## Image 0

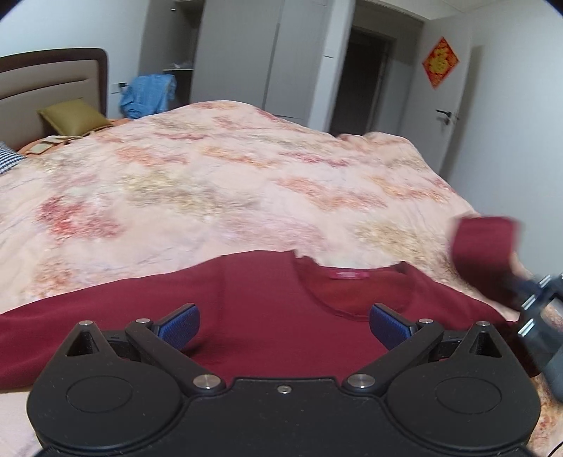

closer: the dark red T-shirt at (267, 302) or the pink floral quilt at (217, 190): the dark red T-shirt
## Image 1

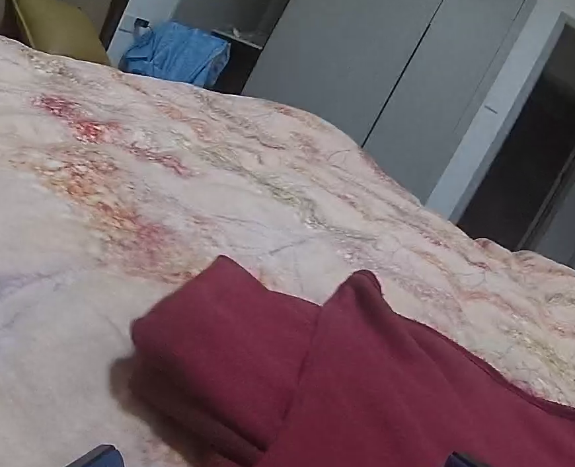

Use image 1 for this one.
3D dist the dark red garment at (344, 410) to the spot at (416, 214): 46 inches
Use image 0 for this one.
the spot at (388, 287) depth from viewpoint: 14 inches
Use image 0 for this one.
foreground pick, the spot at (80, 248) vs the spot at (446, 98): the spot at (80, 248)
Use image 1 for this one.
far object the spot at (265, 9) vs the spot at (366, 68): the spot at (265, 9)
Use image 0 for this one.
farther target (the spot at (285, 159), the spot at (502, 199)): the spot at (502, 199)
